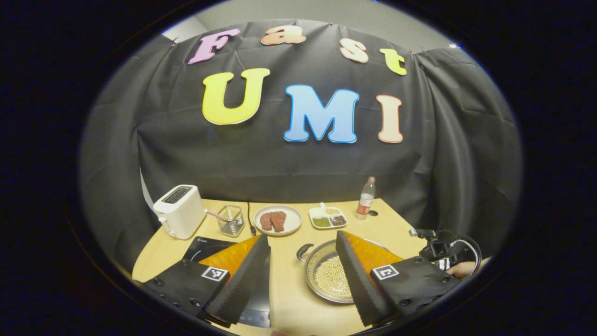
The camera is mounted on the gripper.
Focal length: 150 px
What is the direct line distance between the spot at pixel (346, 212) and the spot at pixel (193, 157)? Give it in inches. Approx. 35.4 in.
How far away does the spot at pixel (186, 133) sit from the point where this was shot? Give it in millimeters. Approx. 621 mm.
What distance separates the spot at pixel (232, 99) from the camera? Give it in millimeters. Approx. 594 mm.
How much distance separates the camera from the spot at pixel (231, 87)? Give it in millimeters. Approx. 568 mm.
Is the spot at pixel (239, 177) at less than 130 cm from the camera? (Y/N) Y.
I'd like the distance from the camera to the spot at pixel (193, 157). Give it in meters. Approx. 0.676 m.
